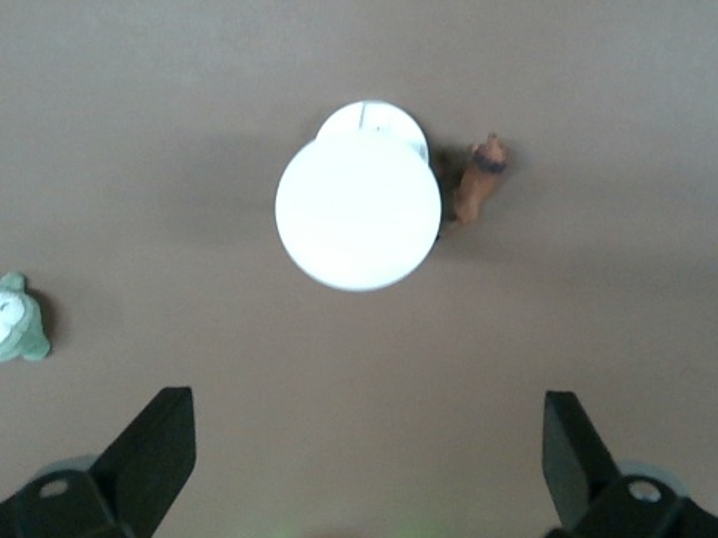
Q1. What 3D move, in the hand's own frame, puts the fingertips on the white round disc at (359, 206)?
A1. Left 2.3 centimeters, up 3.6 centimeters, forward 25.8 centimeters

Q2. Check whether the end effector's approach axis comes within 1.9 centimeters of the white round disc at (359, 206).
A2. Nope

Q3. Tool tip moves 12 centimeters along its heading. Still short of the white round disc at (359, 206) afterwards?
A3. Yep

